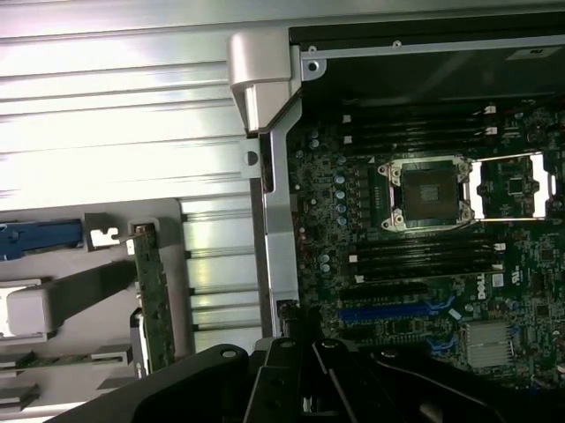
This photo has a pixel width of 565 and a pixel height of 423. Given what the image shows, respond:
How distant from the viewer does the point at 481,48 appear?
0.20 metres

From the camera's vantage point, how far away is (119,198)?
0.37 m

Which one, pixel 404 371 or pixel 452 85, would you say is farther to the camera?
pixel 452 85

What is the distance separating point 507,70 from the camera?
27.1 cm

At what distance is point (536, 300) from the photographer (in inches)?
14.11

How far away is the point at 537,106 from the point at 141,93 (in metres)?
0.41

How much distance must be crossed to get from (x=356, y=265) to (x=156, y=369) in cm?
20.6

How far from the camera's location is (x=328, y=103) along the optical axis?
32.4 cm

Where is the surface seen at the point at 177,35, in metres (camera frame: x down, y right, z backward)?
(-0.188, -0.108, -0.359)

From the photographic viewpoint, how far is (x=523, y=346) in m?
0.36

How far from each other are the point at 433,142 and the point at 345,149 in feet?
0.29

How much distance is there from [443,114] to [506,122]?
0.221 ft

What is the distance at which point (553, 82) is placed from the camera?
1.018 ft

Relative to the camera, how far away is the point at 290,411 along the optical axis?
0.07 metres

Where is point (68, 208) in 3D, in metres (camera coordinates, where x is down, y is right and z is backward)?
(-0.008, -0.224, -0.363)

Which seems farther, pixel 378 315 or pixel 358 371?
pixel 378 315

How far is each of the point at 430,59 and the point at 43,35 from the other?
38.3 centimetres

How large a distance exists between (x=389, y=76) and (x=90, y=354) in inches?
15.21

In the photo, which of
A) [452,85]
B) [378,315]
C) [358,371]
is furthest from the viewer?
[378,315]

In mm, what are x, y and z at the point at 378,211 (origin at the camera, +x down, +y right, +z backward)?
(-5, 98, -352)

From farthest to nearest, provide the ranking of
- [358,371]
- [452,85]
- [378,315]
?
[378,315]
[452,85]
[358,371]

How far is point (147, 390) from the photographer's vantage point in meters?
0.08

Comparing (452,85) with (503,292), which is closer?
(452,85)
